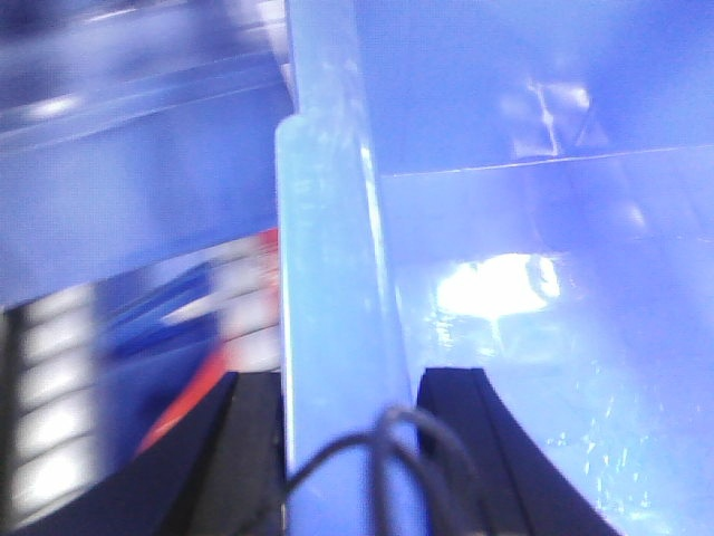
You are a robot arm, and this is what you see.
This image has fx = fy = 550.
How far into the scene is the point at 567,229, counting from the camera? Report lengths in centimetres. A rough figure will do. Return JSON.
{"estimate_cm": 32}

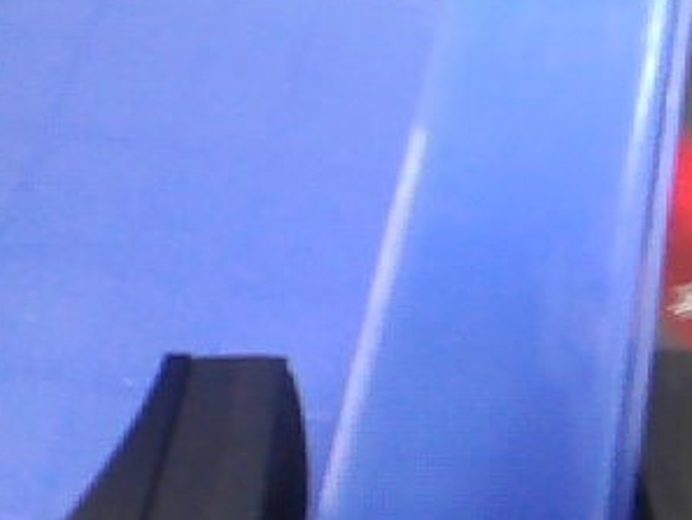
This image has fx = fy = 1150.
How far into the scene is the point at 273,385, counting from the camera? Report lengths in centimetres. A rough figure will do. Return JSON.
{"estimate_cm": 10}

